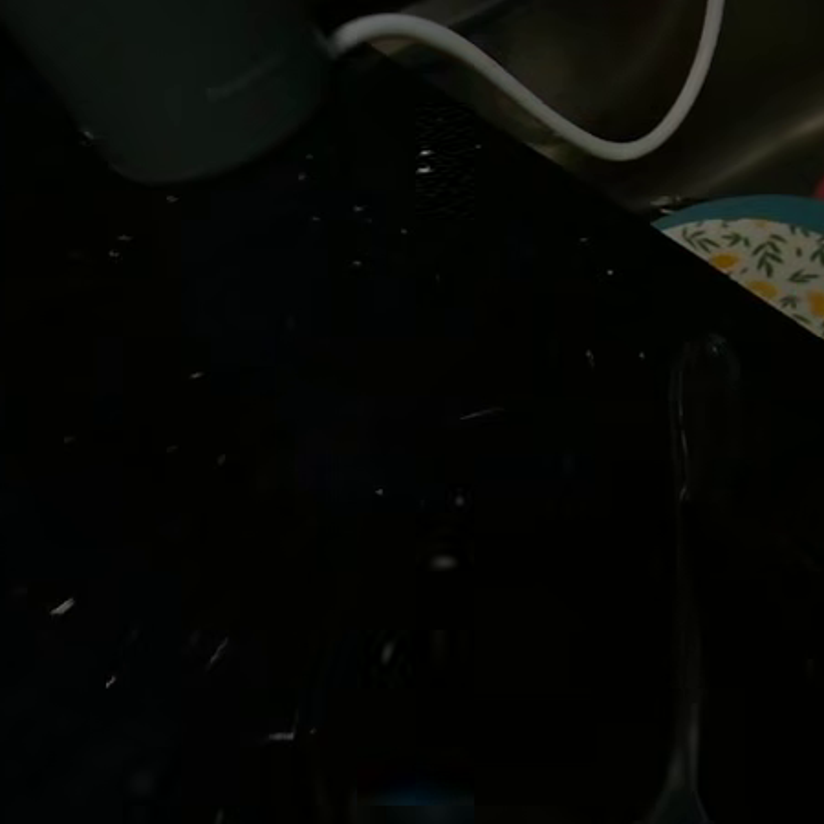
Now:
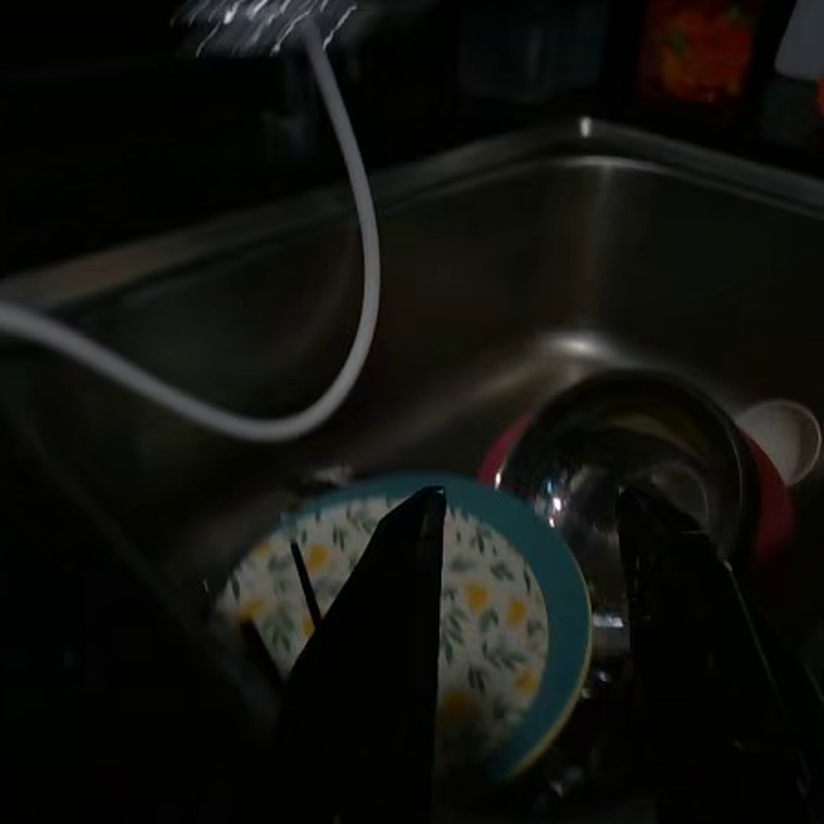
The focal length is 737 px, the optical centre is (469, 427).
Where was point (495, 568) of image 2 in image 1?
out of view
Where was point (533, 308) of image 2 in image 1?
out of view
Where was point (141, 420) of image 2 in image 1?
[517, 137]
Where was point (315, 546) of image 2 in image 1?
hidden
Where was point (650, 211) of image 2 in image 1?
out of view
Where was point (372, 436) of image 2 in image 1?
[699, 167]
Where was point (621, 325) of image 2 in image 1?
out of view
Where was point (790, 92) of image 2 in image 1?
out of view
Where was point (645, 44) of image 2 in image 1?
out of view
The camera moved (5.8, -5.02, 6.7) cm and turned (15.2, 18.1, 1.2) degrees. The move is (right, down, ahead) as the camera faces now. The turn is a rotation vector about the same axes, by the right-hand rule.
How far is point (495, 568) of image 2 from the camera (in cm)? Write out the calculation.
Match in image 1: out of view, so can't triangulate
Depth by eye ≈ 43.3 cm
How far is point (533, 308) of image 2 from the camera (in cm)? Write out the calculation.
Match in image 1: out of view, so can't triangulate
Depth by eye ≈ 65.1 cm
